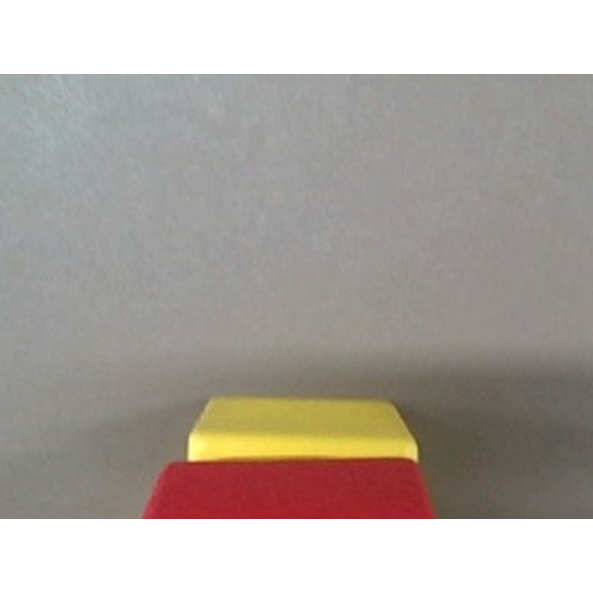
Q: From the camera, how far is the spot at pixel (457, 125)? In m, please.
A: About 0.228 meters
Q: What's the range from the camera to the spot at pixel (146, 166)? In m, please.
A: About 0.229 meters
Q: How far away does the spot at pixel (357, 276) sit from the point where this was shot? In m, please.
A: About 0.231 meters
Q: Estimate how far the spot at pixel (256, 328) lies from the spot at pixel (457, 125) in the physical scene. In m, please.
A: About 0.073 meters
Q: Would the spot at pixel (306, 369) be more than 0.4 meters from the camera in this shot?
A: No
